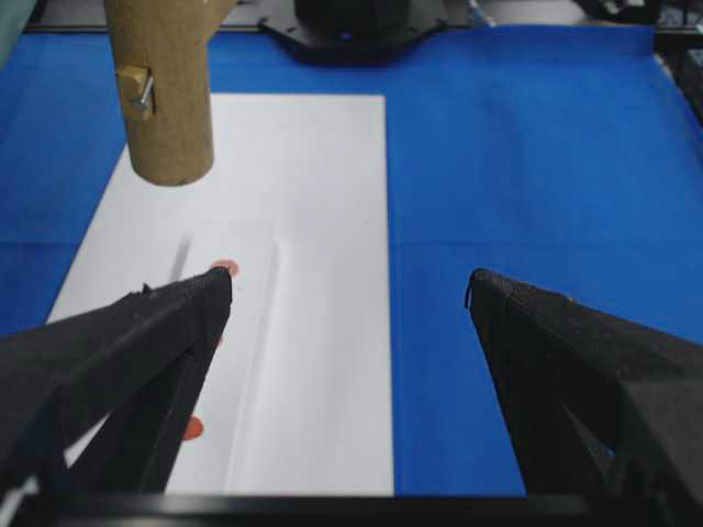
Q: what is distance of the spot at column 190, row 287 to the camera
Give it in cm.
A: 14.3cm
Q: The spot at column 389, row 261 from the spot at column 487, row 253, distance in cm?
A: 7.3cm
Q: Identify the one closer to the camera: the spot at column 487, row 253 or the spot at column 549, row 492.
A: the spot at column 549, row 492
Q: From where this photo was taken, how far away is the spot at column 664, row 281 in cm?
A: 49.4cm
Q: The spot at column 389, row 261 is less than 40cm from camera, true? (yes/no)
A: no
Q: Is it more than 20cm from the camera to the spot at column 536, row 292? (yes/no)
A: no
